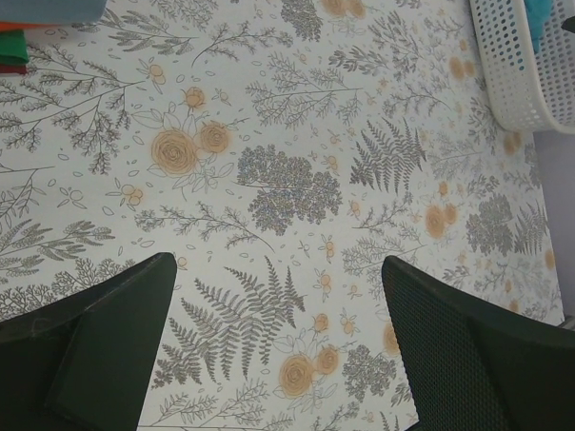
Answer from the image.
**Question:** How far is the surface at (246, 85) from me, looking through this camera? I need it in centimetres.
**Answer:** 36.4 centimetres

**Question:** In this picture, how far from the camera is the surface at (213, 310)? I need it in centimetres.
**Answer:** 31.9 centimetres

**Question:** Is the surface at (538, 94) less than 100 centimetres out from the lens?
**Answer:** yes

**Question:** What's the distance to the surface at (521, 64) from the camera position? I need it in centimetres.
**Answer:** 57.5 centimetres

**Question:** I'd like the distance from the camera to the surface at (261, 89). I need it in centimetres.
**Answer:** 37.5 centimetres

**Question:** I need the actual distance from the surface at (521, 64) to the surface at (538, 94), not the on-screen one. I need it in centimetres.
**Answer:** 5.6 centimetres

**Question:** Camera-to-surface at (59, 413) range? I need it in centimetres.
**Answer:** 7.2 centimetres

